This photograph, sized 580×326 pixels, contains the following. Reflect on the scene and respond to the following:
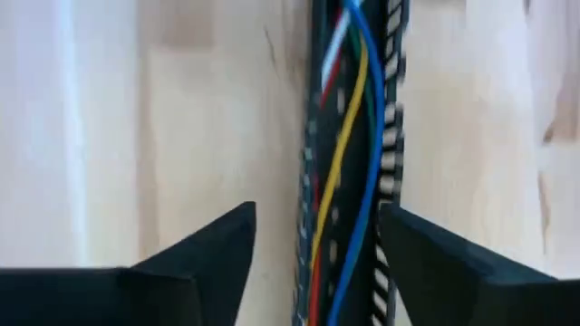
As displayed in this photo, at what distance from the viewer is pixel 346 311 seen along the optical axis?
0.186 metres

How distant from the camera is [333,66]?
19.1 cm

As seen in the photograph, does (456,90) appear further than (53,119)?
Yes

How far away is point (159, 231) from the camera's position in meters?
0.182

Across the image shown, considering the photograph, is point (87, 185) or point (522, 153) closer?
point (87, 185)

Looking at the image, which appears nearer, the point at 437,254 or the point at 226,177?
the point at 437,254

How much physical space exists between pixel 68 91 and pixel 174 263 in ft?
0.603

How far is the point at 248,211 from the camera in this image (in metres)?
0.094

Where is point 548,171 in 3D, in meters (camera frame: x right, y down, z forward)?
(0.182, 0.004, 0.206)

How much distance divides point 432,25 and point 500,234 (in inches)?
6.05

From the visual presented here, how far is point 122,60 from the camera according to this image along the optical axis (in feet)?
0.619

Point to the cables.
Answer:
(343, 138)

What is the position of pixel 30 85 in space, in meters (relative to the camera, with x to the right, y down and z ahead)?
(-0.165, -0.051, 0.183)

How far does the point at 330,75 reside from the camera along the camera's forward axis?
18.9cm

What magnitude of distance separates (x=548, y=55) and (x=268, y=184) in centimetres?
22.5

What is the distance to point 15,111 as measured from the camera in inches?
7.13

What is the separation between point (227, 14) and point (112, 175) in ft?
0.422

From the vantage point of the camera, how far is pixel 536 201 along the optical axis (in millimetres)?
204
